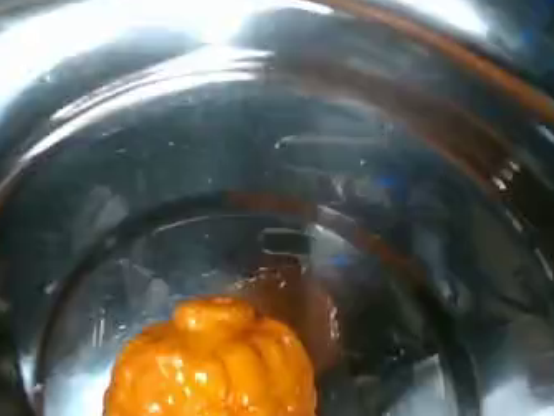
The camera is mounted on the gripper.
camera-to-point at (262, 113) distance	7 inches
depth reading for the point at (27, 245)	7 inches
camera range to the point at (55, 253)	7 inches
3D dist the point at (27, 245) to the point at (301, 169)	3 inches
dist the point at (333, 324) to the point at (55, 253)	3 inches
